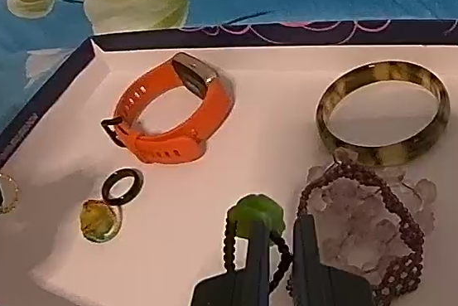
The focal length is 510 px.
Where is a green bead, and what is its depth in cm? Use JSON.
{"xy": [253, 208], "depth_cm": 13.0}
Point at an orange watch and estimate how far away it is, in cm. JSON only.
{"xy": [183, 144], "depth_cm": 24.1}
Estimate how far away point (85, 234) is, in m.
0.23
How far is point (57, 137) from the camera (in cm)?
30.0
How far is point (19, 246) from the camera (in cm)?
23.9
